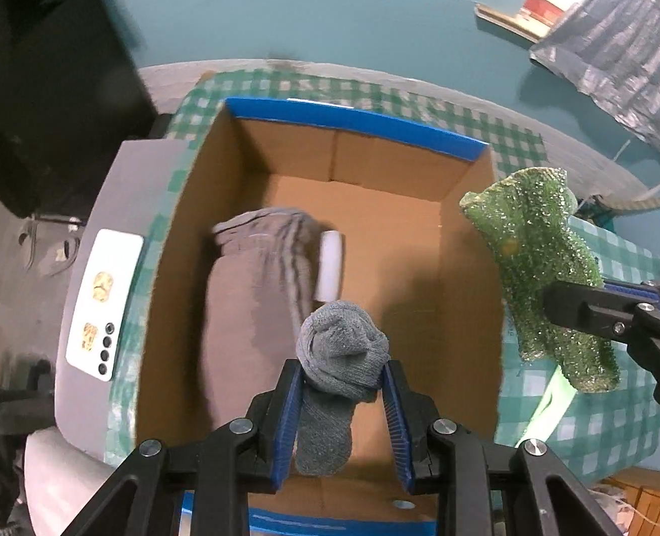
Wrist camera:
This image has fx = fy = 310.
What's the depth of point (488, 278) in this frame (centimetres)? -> The depth is 20.1 centimetres.
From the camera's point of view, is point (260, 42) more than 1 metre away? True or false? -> False.
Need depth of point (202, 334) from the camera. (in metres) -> 0.227 metres from the camera.
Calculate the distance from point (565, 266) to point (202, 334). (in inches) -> Estimated: 9.5 inches.
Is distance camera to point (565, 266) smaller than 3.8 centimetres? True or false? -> False.
